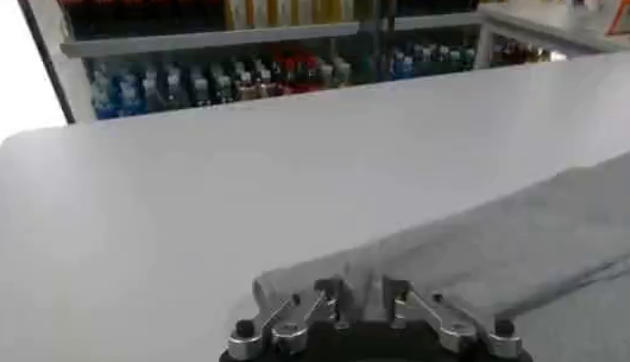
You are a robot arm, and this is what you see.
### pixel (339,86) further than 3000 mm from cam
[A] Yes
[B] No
B

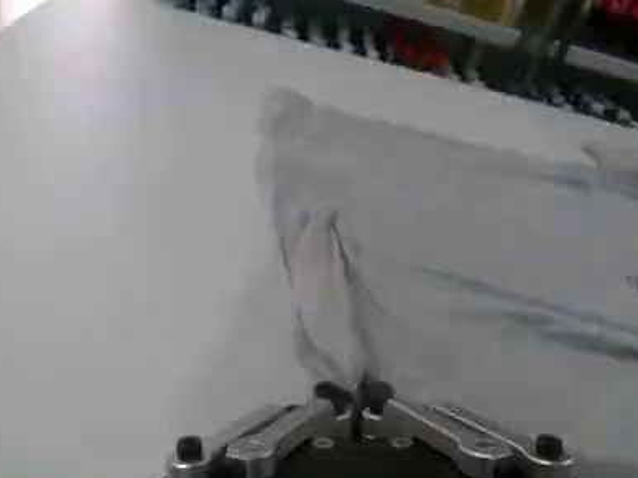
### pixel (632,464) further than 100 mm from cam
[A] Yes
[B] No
A

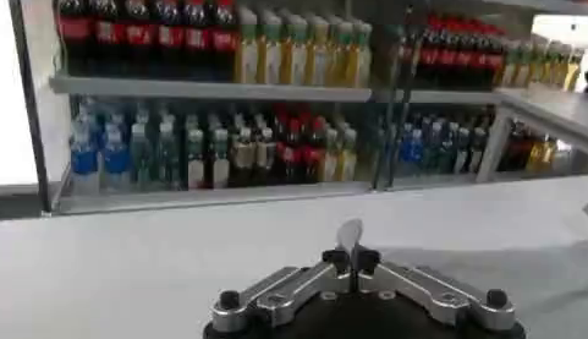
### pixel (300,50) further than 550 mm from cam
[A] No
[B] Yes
B

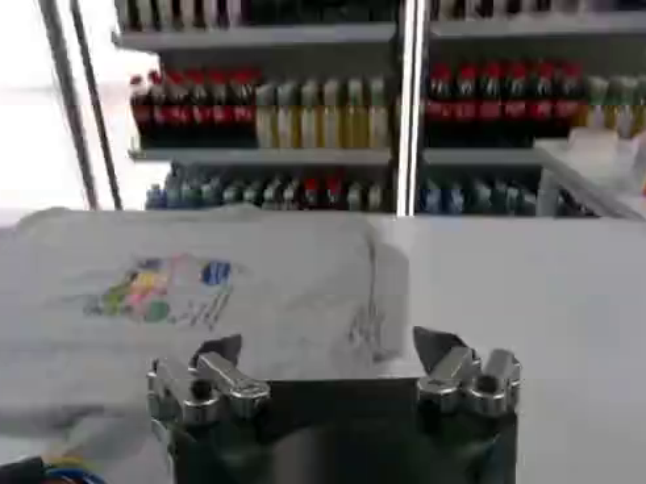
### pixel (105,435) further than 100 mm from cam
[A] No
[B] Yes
B

